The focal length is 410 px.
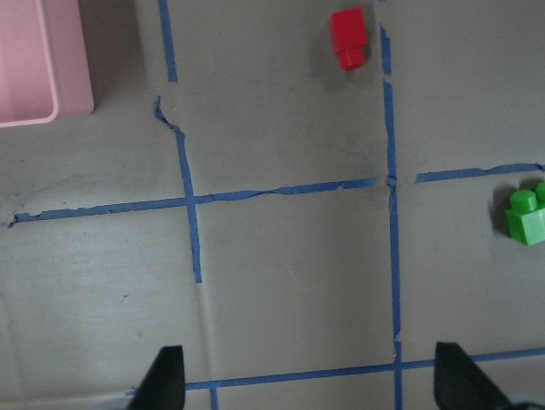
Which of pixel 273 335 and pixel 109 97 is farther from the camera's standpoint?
pixel 273 335

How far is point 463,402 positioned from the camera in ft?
0.397

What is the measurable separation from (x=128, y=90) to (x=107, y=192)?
12.0 cm

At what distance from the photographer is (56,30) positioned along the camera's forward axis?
1.229ft

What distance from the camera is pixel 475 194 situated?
0.481m

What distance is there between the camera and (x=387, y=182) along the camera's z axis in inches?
18.82

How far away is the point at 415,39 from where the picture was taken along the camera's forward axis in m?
0.448

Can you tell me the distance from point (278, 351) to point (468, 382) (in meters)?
0.427

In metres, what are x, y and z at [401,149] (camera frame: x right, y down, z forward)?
(0.150, -0.064, 0.471)

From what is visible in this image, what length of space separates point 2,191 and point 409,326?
1.698 ft

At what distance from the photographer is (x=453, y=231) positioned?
1.606ft

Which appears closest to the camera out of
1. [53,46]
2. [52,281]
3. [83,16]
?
[53,46]

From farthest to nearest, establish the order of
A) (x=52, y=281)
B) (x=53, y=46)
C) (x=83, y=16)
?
1. (x=52, y=281)
2. (x=83, y=16)
3. (x=53, y=46)

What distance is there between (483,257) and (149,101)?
0.436m

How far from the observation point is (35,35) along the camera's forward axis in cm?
44.5

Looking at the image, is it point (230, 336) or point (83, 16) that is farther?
point (230, 336)

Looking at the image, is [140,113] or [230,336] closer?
[140,113]

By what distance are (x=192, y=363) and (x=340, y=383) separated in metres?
0.192

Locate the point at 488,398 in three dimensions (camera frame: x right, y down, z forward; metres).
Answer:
(0.058, 0.052, 0.109)

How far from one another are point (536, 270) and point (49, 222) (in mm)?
594

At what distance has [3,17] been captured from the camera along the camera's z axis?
0.442m

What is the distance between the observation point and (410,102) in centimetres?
46.1

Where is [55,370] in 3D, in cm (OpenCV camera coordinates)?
(-27.7, 21.1, 52.6)
